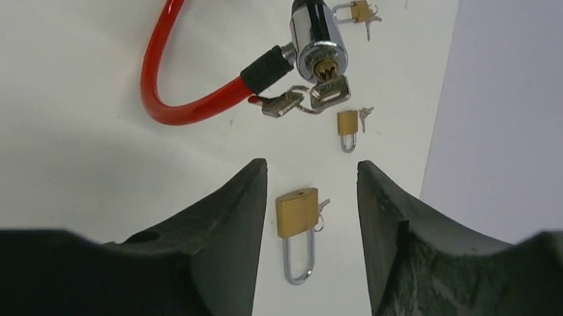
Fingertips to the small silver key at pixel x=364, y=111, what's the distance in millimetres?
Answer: About 417 mm.
